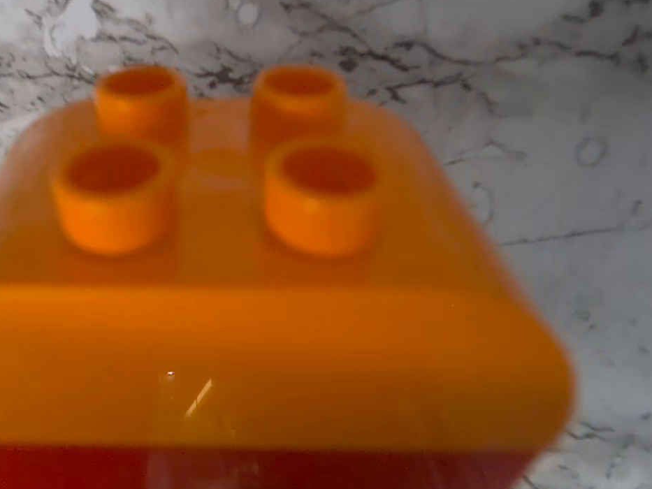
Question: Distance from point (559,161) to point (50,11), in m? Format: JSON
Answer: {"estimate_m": 0.116}

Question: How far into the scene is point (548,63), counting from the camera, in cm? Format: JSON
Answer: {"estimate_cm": 11.2}

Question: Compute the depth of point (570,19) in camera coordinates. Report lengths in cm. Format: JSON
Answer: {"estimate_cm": 11.0}

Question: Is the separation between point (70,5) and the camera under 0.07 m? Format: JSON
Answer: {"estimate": false}

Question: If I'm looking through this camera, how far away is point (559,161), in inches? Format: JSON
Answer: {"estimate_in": 4.6}

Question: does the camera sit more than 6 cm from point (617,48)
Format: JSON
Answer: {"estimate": true}

